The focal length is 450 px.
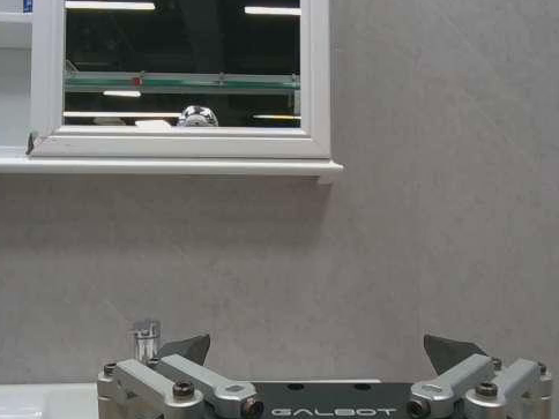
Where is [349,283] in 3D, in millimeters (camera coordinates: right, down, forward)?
(131, 139, 834)

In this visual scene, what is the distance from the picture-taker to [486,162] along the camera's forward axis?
2.824 feet

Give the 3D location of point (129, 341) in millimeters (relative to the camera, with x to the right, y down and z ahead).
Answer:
(-272, 240, 814)

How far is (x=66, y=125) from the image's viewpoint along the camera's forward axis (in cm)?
75.2

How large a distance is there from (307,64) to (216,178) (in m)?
0.26

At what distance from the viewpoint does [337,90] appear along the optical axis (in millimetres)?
867

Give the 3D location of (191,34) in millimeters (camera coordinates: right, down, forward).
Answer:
(-148, -294, 783)

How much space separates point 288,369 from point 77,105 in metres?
0.58

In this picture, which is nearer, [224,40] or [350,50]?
[224,40]

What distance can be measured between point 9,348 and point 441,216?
32.67 inches

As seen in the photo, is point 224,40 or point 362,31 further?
point 362,31

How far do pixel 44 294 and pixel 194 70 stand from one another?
48.1 centimetres

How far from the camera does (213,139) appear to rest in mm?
737

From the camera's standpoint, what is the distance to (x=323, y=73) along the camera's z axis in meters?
0.75

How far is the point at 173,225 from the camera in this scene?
0.84 metres

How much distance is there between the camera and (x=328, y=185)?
84.9cm

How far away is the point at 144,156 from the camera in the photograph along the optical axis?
2.416ft

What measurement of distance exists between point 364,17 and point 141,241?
59.7cm

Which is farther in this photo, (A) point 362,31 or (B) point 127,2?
(A) point 362,31

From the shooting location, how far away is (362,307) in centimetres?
83.1

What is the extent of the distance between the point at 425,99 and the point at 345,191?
236 millimetres
